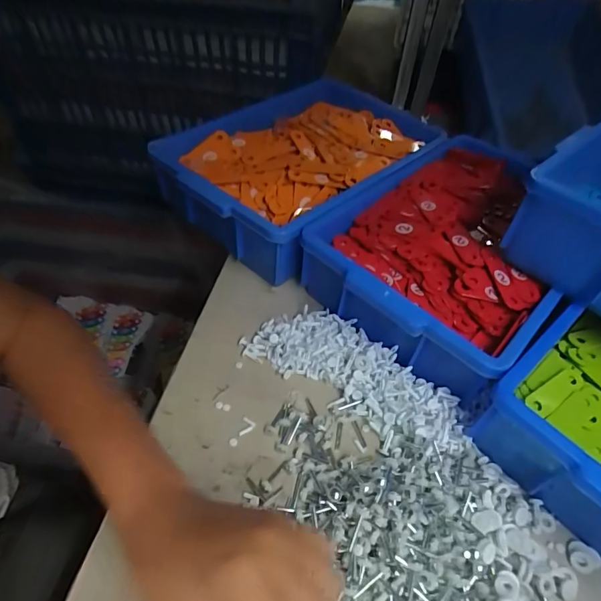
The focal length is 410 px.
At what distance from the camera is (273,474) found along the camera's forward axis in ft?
1.215

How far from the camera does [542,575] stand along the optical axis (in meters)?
0.326

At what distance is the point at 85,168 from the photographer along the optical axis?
109.3 cm

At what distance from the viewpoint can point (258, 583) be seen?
0.682 feet

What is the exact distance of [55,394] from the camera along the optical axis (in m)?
0.342

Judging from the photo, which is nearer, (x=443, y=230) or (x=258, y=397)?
(x=258, y=397)

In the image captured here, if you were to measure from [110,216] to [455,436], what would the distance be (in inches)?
38.88

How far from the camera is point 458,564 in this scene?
31.6 cm

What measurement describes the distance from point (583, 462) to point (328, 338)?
0.787ft

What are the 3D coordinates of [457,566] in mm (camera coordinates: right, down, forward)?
(119, 201, 314)

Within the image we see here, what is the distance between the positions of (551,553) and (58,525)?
43.7cm

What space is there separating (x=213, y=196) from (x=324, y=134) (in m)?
0.212

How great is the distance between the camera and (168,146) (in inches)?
20.23

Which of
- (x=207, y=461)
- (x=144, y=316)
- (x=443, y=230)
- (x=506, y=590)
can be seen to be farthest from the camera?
(x=144, y=316)

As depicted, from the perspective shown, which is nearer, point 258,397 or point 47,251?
point 258,397

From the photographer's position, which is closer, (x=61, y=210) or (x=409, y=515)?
(x=409, y=515)

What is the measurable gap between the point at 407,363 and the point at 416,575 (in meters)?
0.189

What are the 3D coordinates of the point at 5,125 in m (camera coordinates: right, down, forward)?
(-0.746, -0.442, 1.047)

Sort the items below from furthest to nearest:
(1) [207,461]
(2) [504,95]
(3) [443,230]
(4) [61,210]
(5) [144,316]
1. (5) [144,316]
2. (4) [61,210]
3. (2) [504,95]
4. (3) [443,230]
5. (1) [207,461]

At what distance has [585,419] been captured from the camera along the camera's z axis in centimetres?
37.9

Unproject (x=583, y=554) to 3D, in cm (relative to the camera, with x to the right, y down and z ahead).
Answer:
(23.3, 20.9, 34.1)

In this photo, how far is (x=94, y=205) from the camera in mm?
1079

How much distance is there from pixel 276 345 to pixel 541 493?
0.913 ft
